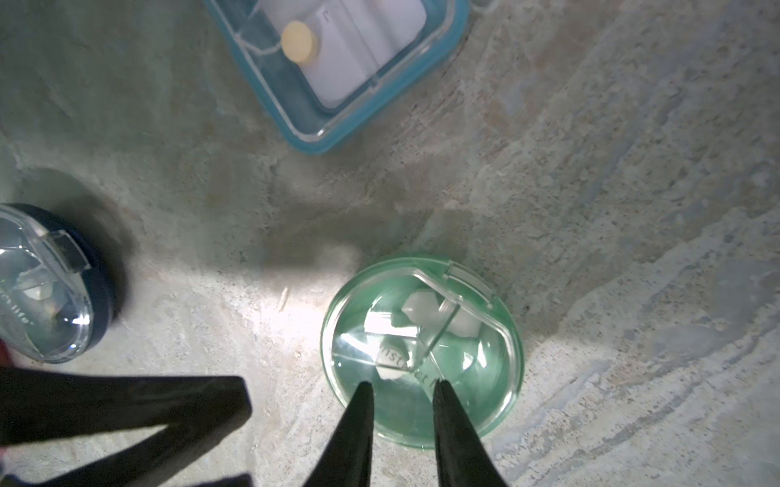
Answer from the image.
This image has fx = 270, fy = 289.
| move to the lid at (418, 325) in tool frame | right: 0.8 centimeters / up: 1.0 centimeters / forward: 2.1 centimeters |
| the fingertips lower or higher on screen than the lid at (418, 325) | lower |
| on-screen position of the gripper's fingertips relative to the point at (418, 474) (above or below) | above |
